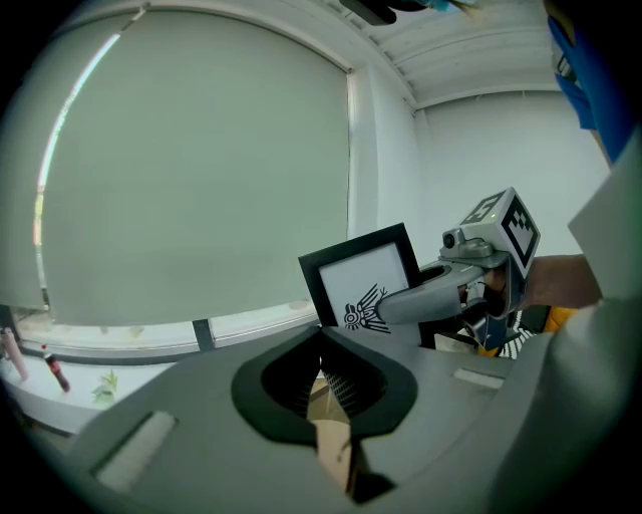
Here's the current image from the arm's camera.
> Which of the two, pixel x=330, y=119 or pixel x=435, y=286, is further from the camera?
pixel x=330, y=119
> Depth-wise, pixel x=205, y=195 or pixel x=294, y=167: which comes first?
pixel x=205, y=195
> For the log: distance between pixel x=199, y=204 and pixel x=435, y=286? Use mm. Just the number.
782
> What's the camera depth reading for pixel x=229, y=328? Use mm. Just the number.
838
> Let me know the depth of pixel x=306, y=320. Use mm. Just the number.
1081
